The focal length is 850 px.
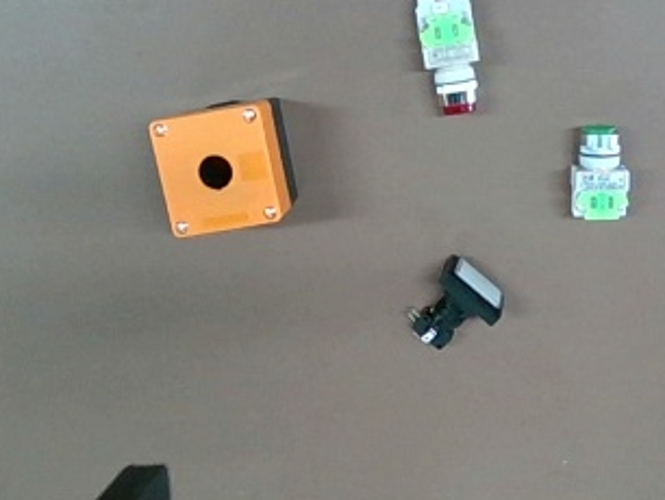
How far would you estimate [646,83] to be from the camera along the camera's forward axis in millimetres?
559

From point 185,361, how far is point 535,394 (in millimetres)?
261

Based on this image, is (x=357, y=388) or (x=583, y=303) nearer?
(x=583, y=303)

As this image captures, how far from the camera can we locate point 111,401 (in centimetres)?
67.5

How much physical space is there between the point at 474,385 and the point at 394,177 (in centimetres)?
16.9

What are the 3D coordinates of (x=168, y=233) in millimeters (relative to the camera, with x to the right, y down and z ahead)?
(-115, -13, 633)

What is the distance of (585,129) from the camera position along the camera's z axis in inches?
22.22

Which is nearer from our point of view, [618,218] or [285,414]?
[618,218]

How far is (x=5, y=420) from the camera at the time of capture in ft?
2.263

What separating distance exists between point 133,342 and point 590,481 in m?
0.359

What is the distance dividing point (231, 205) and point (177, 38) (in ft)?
0.430

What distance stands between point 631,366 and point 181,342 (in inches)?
13.15

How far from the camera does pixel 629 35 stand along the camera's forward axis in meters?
0.552

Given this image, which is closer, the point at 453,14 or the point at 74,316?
the point at 453,14

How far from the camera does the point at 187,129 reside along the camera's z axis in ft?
1.791

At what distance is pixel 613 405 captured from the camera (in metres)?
0.626

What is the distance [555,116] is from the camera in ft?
1.883

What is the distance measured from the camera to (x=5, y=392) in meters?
0.683

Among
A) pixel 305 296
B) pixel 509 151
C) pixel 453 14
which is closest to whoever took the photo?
pixel 453 14

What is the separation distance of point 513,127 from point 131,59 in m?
0.270

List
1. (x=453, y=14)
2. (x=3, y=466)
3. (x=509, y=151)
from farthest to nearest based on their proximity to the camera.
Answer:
(x=3, y=466) > (x=509, y=151) > (x=453, y=14)

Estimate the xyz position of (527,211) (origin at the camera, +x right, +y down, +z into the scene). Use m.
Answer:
(0.140, -0.027, 0.595)

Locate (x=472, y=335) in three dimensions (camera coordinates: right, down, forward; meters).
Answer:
(0.104, 0.063, 0.626)
